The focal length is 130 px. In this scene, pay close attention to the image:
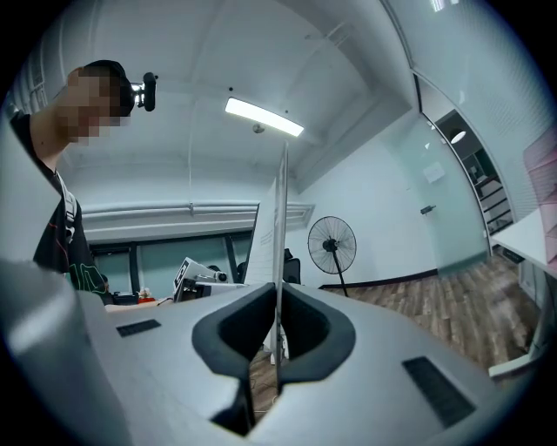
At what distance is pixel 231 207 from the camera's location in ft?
6.68

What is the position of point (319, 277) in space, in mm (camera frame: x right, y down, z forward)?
(947, 1353, 2839)

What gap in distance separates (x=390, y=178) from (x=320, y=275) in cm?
241.6

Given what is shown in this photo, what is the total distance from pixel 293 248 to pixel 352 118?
3102 millimetres

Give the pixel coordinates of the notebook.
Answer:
(280, 227)

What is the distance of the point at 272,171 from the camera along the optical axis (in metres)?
3.20

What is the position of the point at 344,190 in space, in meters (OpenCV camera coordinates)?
(1.293, -0.571, 2.429)

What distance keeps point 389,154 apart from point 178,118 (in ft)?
11.32

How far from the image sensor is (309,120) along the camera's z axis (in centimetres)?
228.8

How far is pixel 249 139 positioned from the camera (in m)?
2.36

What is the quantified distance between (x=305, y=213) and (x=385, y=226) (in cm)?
186.1

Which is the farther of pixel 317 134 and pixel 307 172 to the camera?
pixel 307 172

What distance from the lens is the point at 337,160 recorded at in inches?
98.70

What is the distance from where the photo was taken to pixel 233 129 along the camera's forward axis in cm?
205.0

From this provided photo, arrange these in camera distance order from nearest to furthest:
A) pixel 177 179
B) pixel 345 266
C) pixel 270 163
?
pixel 345 266 → pixel 177 179 → pixel 270 163

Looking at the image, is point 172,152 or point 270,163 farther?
point 270,163

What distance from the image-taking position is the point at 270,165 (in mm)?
3158

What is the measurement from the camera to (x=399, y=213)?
1.62m
